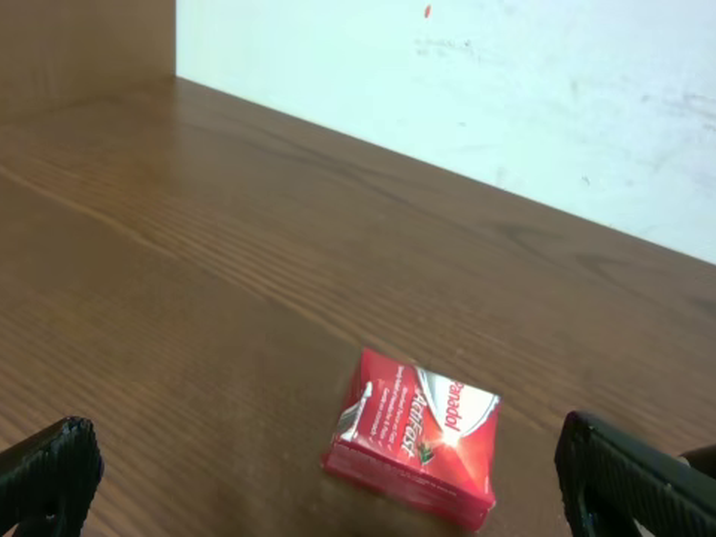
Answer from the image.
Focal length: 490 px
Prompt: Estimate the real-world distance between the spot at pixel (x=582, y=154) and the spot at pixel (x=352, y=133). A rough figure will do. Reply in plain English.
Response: Taking depth into account, the spot at pixel (x=582, y=154) and the spot at pixel (x=352, y=133) are 27 centimeters apart.

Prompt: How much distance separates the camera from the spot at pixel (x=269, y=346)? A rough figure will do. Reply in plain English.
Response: From where the picture was taken, the spot at pixel (x=269, y=346) is about 33 centimeters away.

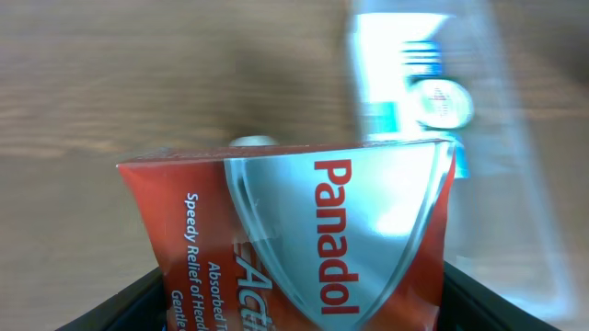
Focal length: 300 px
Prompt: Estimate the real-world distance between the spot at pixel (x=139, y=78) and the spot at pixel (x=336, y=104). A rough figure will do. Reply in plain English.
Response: Taking depth into account, the spot at pixel (x=139, y=78) and the spot at pixel (x=336, y=104) are 23 centimeters apart.

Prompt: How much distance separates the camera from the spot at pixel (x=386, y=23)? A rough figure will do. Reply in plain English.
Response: From where the picture was taken, the spot at pixel (x=386, y=23) is about 33 centimeters away.

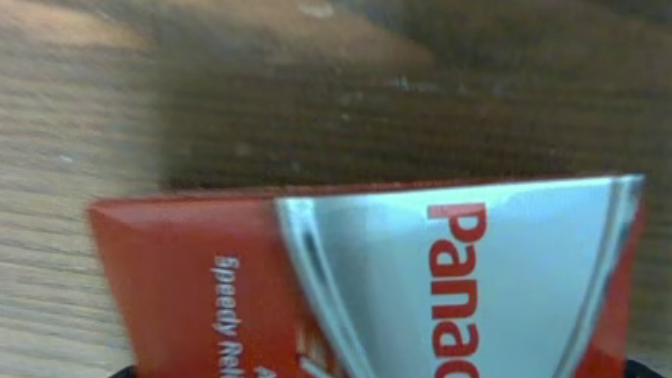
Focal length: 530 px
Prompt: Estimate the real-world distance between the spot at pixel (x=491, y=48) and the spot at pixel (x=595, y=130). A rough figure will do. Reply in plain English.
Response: Taking depth into account, the spot at pixel (x=491, y=48) and the spot at pixel (x=595, y=130) are 3 centimeters apart.

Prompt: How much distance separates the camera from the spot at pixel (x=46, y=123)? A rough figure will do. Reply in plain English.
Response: From where the picture was taken, the spot at pixel (x=46, y=123) is about 12 centimeters away.

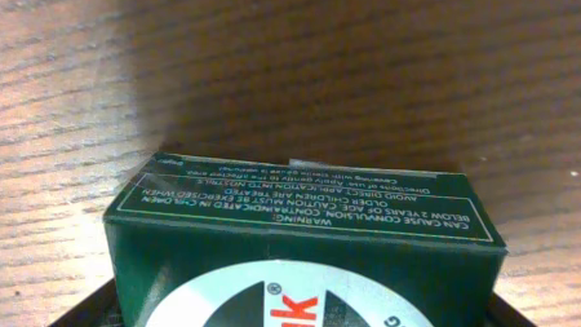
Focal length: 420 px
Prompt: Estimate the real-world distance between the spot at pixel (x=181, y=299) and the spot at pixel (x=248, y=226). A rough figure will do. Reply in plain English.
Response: Taking depth into account, the spot at pixel (x=181, y=299) and the spot at pixel (x=248, y=226) are 2 centimeters apart.

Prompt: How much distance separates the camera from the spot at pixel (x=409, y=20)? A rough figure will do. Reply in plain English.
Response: From where the picture was taken, the spot at pixel (x=409, y=20) is about 7 centimeters away.

